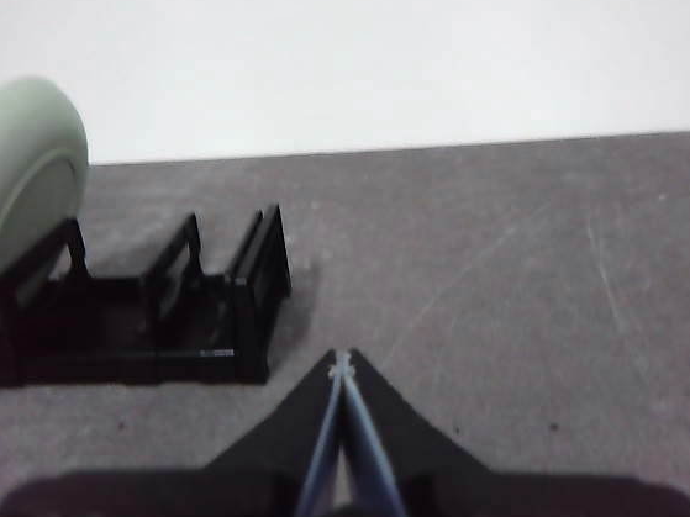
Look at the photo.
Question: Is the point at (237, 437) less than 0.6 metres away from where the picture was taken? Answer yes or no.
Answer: Yes

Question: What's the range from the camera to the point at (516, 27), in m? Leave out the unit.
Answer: 0.719

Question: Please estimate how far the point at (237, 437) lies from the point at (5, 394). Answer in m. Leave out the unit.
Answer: 0.170

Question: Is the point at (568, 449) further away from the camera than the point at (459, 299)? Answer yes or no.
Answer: No

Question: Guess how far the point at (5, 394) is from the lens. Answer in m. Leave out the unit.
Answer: 0.370

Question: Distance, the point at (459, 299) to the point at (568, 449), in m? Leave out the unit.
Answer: 0.155

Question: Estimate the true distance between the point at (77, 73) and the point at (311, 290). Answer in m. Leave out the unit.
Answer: 0.530

